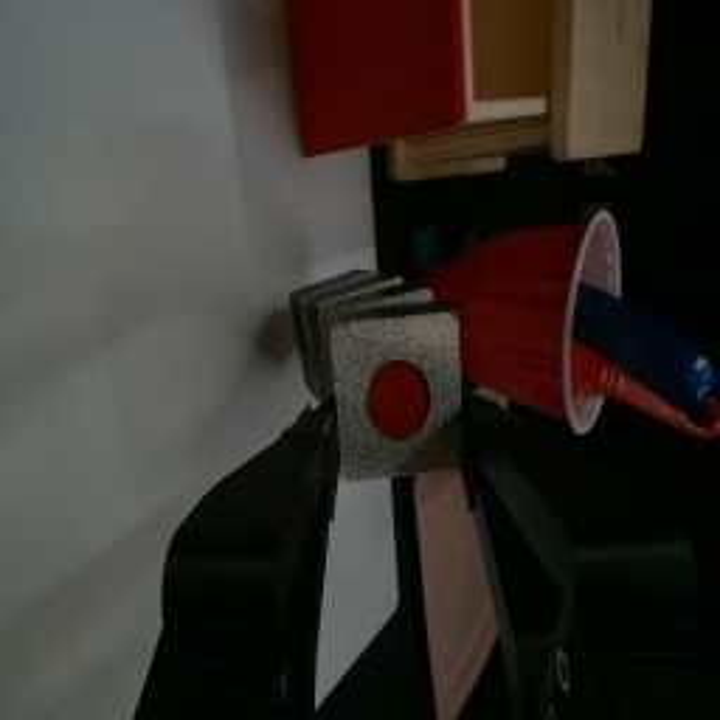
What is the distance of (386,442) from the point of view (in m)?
0.13

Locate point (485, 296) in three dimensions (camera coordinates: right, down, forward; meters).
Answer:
(0.077, -0.030, 0.276)

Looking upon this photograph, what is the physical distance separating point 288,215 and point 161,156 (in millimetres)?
66

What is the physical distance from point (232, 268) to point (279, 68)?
0.08m

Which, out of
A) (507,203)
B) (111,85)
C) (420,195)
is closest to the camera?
(111,85)

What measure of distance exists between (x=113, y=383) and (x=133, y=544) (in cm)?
5.1

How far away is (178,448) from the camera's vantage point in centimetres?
19.0

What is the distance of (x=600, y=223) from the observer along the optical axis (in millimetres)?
263

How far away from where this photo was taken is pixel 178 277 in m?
0.18

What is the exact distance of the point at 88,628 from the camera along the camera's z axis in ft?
0.55

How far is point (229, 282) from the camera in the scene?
0.20 m

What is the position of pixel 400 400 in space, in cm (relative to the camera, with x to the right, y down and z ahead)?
(1.1, 0.8, 12.6)

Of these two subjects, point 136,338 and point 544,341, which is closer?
point 136,338

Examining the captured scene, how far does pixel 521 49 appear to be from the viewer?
21.8 cm

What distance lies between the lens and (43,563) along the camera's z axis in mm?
154

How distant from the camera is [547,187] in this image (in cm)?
49.7

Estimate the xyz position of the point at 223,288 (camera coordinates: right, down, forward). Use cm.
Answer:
(-6.3, -2.5, 20.0)

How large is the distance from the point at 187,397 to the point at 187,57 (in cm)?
10.5

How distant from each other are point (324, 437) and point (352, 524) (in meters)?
0.19

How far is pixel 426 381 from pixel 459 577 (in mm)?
334

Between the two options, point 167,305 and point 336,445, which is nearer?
point 336,445

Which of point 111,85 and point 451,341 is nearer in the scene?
point 451,341

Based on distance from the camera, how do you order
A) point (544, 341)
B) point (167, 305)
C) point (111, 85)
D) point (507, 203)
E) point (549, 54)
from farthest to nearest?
point (507, 203) → point (544, 341) → point (549, 54) → point (167, 305) → point (111, 85)
